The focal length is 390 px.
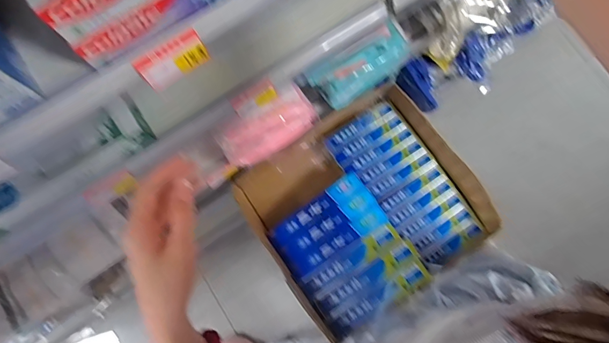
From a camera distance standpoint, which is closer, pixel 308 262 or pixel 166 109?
pixel 166 109

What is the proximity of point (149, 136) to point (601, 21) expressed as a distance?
0.504 m

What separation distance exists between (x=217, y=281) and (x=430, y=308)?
96.0 centimetres

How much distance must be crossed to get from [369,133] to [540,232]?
0.879 metres

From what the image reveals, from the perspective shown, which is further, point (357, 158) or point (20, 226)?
point (357, 158)

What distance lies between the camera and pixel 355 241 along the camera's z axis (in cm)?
78.7

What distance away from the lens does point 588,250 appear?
4.155ft

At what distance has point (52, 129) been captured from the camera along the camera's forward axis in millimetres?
500

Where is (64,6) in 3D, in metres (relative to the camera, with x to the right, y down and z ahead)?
(-0.184, -0.126, 0.303)

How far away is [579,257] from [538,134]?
439 millimetres

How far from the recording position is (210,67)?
2.091 feet

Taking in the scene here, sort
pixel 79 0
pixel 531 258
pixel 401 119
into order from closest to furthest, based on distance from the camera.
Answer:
pixel 79 0
pixel 401 119
pixel 531 258

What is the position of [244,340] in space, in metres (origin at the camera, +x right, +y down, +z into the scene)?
(-0.183, 0.521, 1.208)

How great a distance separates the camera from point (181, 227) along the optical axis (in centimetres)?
32.2

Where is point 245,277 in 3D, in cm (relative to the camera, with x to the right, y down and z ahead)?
(-20.3, 36.5, 135.2)

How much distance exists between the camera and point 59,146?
1.673ft

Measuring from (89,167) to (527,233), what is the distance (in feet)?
4.582

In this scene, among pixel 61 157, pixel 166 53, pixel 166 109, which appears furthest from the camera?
pixel 166 109

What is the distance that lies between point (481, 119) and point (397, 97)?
586mm

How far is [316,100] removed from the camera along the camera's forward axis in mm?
813

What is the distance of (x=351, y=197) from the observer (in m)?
0.796

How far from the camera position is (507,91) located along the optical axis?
1.230 meters

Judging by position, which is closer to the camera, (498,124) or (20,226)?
(20,226)
